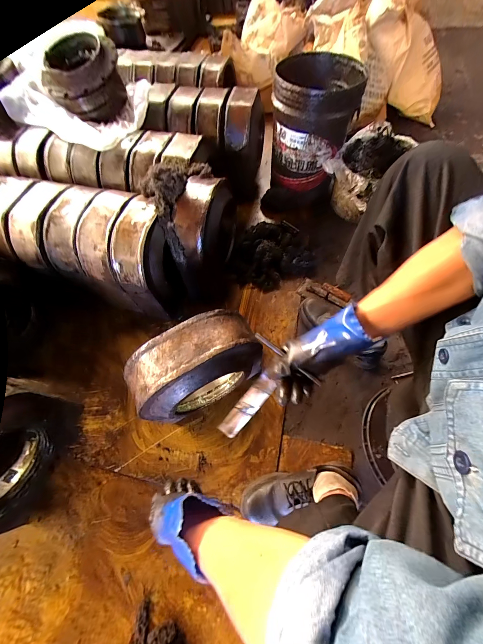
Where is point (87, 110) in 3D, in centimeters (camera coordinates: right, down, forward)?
(-50.5, -69.4, 81.0)

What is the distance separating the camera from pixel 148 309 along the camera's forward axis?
2.614 ft

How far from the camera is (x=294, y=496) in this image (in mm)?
531

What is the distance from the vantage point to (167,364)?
44.2cm

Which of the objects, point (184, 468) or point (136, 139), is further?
point (136, 139)

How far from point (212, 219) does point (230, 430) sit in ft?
1.742

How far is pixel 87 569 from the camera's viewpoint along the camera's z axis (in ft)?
1.843

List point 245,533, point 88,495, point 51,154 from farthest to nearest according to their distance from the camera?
point 51,154, point 88,495, point 245,533

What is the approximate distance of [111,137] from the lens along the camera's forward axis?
75.6cm

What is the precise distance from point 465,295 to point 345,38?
5.004ft

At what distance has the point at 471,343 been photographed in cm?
24.7

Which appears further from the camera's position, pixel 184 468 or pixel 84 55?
pixel 84 55

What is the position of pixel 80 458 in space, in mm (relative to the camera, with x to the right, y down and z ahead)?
(-430, 364, 660)

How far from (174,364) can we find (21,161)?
0.906m

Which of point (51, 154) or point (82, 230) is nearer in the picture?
point (82, 230)

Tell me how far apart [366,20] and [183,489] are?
1.955 meters

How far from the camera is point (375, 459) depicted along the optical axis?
0.522m

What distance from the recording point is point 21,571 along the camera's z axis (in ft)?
1.854

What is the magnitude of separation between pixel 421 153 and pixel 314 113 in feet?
1.803

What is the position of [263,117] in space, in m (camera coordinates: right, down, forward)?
(0.091, -0.850, 1.024)

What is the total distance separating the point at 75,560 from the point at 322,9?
96.95 inches

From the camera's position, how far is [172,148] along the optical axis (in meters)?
0.762

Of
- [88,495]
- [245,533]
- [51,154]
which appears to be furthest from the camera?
[51,154]
